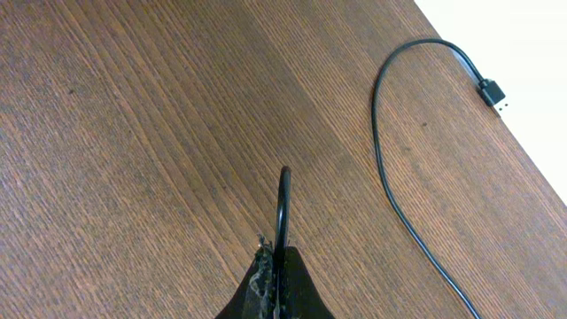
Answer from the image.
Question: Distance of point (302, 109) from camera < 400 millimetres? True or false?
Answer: True

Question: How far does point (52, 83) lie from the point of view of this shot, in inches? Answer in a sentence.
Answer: Relative to the camera, point (52, 83) sits at a depth of 5.8 inches.

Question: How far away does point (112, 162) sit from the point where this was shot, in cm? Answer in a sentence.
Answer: Seen from the camera, point (112, 162) lies at a depth of 14.7 centimetres.

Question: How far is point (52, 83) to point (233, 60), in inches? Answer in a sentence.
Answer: Point (52, 83) and point (233, 60) are 3.9 inches apart.

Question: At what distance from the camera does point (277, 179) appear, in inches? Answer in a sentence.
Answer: Measured from the camera, point (277, 179) is 6.8 inches away.

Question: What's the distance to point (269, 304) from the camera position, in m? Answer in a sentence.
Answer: Point (269, 304) is at a depth of 0.061 metres.

